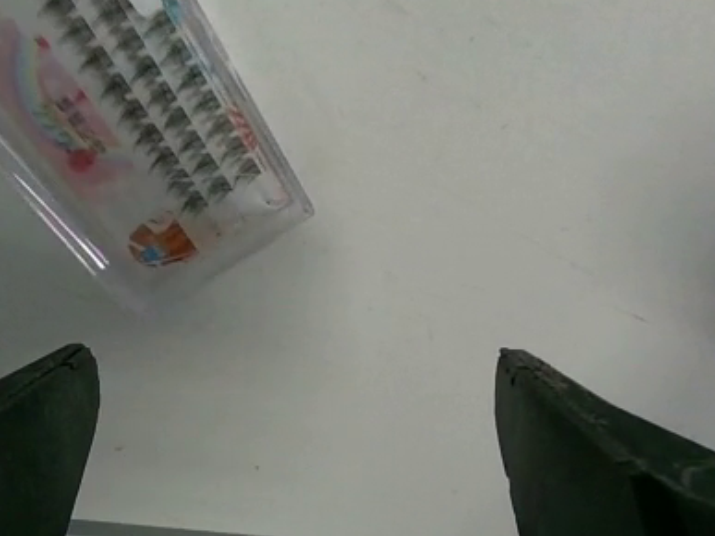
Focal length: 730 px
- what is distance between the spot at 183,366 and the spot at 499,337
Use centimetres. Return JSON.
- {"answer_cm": 13.0}
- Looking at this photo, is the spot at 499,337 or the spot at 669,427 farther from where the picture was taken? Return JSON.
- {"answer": "spot at 669,427"}
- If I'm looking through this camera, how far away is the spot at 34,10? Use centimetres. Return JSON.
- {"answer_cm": 16.7}
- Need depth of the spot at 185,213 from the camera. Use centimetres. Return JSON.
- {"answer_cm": 21.1}
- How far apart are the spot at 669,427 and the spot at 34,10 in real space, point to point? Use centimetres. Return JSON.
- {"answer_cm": 36.6}
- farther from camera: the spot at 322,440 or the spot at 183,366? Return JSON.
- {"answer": "spot at 322,440"}
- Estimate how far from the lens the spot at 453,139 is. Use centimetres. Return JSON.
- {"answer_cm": 23.7}
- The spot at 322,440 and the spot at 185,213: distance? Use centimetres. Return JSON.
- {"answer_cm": 12.0}
